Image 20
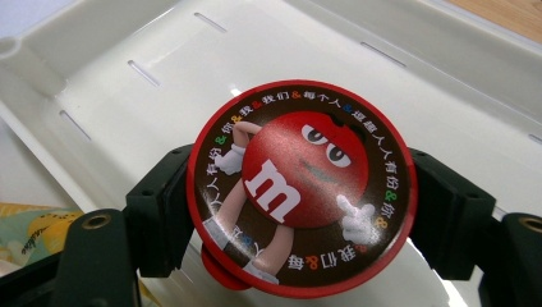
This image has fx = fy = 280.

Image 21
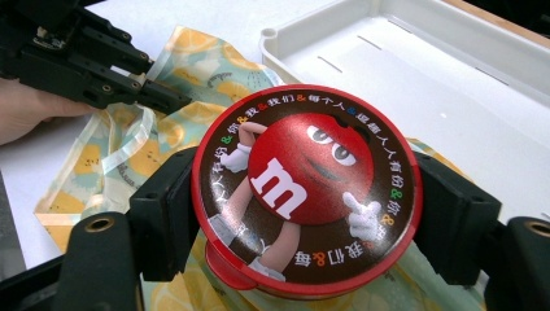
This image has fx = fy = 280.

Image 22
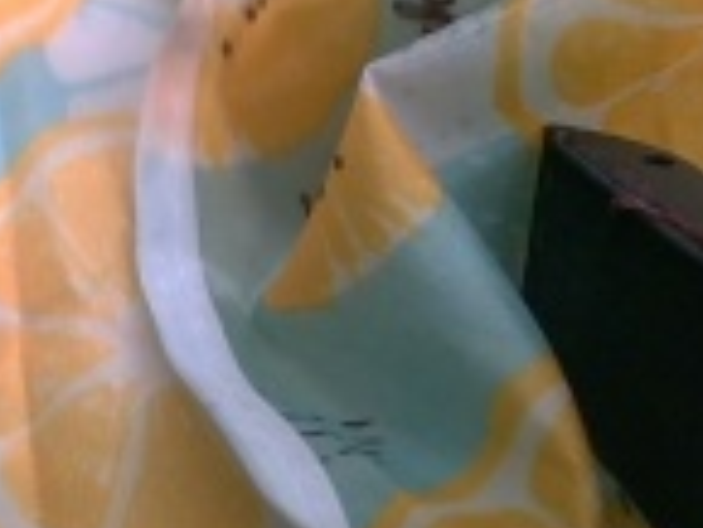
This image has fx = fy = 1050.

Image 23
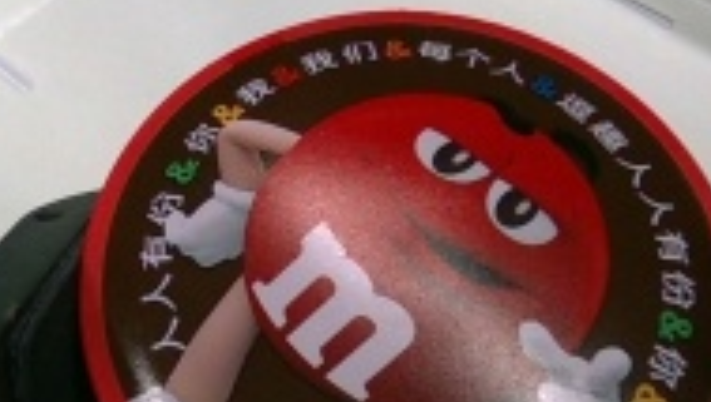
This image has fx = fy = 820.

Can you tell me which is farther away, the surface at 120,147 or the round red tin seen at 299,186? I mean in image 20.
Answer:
The surface at 120,147
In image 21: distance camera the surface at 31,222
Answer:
7.9 inches
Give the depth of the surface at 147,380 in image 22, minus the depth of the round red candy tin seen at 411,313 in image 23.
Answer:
0.8 inches
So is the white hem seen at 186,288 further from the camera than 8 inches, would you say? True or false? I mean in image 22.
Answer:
False
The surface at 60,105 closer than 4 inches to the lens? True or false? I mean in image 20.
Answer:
False
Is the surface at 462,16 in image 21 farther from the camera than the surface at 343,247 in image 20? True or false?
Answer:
True
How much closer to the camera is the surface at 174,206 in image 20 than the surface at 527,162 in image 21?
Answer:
5.9 inches
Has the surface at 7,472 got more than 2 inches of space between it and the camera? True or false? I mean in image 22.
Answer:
True
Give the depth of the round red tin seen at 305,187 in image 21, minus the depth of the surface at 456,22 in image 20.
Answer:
-2.8 inches
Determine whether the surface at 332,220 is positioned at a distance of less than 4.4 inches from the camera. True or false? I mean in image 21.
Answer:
True
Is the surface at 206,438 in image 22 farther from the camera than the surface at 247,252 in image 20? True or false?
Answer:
True
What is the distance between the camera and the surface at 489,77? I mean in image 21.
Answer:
11.2 inches
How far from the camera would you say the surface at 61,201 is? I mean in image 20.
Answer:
6.2 inches
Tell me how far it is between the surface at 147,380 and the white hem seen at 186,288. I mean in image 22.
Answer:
0.4 inches
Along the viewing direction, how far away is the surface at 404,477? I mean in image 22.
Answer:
3.9 inches
